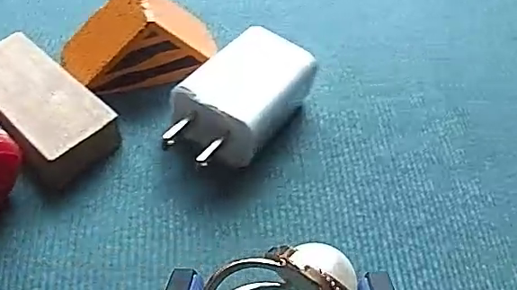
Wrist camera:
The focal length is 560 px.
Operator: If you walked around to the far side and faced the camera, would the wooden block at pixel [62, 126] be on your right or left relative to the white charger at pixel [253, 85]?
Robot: Right
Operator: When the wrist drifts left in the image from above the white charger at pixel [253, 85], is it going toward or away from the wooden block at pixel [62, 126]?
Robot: Toward
